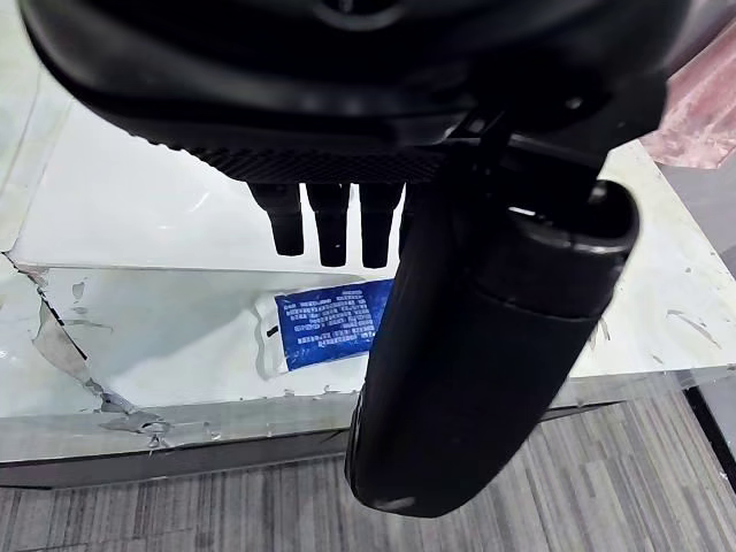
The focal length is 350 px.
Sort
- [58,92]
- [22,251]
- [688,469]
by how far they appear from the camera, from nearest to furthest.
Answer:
[22,251] → [58,92] → [688,469]

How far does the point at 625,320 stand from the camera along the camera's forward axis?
1.066 ft

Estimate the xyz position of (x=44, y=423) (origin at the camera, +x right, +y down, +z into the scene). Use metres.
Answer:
(-0.175, 0.068, 0.176)

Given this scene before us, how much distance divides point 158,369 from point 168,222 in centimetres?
11.1

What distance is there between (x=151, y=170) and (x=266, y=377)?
19.0cm

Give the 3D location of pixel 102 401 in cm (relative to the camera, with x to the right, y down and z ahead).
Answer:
(-15.0, 5.9, 18.4)

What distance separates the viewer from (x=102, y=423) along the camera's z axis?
18.6 cm

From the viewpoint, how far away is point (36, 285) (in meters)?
0.201

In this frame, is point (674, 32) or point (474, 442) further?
point (474, 442)

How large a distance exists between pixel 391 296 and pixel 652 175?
57.6 centimetres

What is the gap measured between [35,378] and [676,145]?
3.051ft

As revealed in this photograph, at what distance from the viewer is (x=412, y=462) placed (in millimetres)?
75

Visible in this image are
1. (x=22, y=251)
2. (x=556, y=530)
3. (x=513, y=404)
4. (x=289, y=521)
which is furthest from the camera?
(x=556, y=530)

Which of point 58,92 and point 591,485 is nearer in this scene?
point 58,92

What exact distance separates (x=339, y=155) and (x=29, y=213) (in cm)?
27.4

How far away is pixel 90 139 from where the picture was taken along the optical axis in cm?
26.5

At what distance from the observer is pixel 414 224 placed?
6.4 cm

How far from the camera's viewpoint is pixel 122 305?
210mm

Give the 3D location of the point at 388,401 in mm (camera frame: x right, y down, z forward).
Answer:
(1, 22, 70)

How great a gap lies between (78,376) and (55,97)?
241mm

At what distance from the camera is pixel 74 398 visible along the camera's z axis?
0.181m

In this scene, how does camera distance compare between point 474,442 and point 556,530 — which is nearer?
point 474,442

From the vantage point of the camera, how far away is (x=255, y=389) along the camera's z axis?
0.209 m
